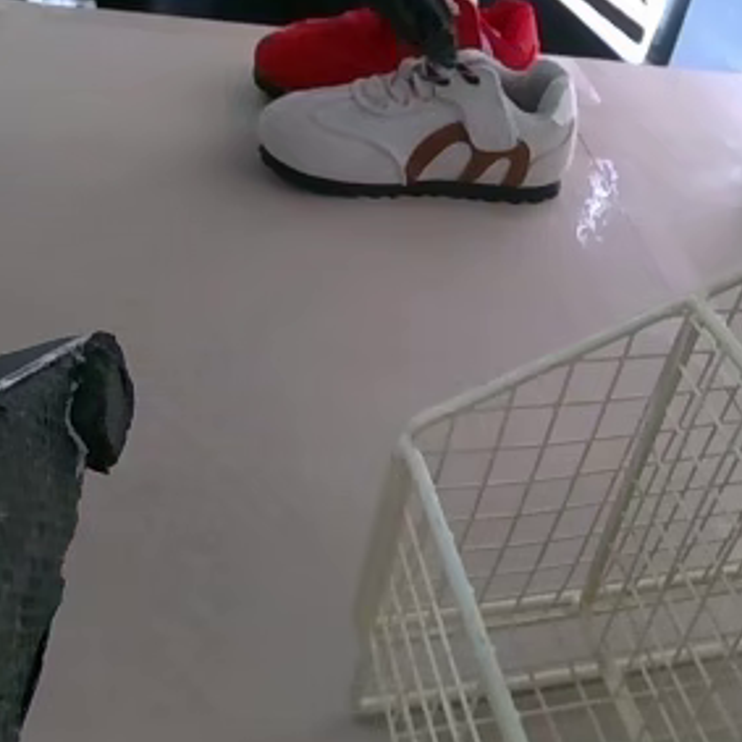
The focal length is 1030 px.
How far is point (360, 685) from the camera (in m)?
0.294
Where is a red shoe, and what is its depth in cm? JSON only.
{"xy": [313, 58], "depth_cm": 56.4}
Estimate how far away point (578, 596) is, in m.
0.333
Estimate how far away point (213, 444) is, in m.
0.363
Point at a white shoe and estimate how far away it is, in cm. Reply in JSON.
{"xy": [486, 132], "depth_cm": 50.4}
